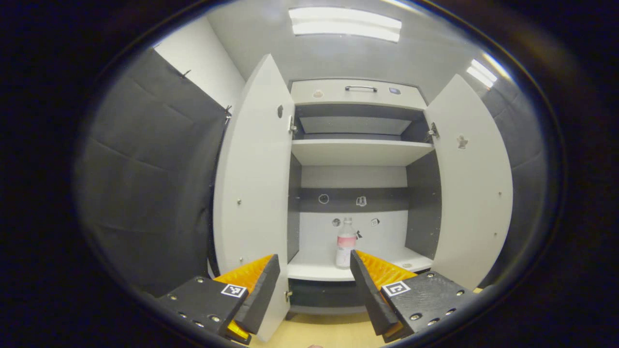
> Tell me the distance from the viewpoint to the bottle at 345,244.
[a] 31.3 cm
[b] 22.2 cm
[c] 44.0 cm
c
> When you look at this photo, can you tell me which of the two, the open cabinet at 358,92 or pixel 357,163, is positioned farther away from the camera that took it?
[a] pixel 357,163
[b] the open cabinet at 358,92
a
> pixel 219,100 or pixel 380,159 nearer to camera
[a] pixel 380,159
[b] pixel 219,100
a
> Work out how far pixel 421,152 is from the camera's viewpoint.
[a] 10.6 cm
[b] 22.2 cm
[c] 46.4 cm
[d] 5.0 cm
c
> distance camera pixel 432,224
[a] 39.2 cm
[b] 21.5 cm
a
